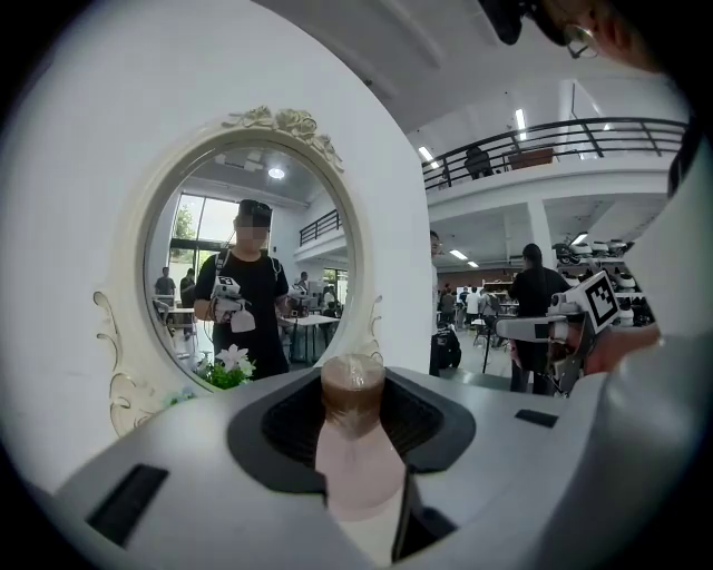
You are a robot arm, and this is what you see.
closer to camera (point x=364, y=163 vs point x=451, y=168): point x=364, y=163
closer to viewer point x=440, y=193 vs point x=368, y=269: point x=368, y=269
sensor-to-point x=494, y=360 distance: 2.30 meters
